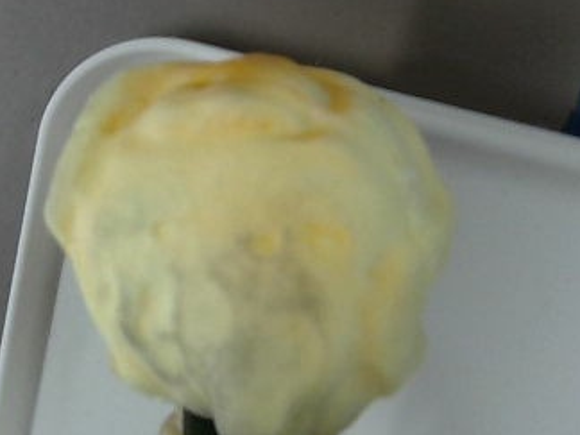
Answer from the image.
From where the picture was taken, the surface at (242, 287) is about 13 cm away.
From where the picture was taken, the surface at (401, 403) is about 24 cm away.
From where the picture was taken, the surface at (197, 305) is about 13 cm away.
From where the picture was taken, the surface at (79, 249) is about 14 cm away.
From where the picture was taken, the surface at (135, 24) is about 22 cm away.
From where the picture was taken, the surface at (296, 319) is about 13 cm away.
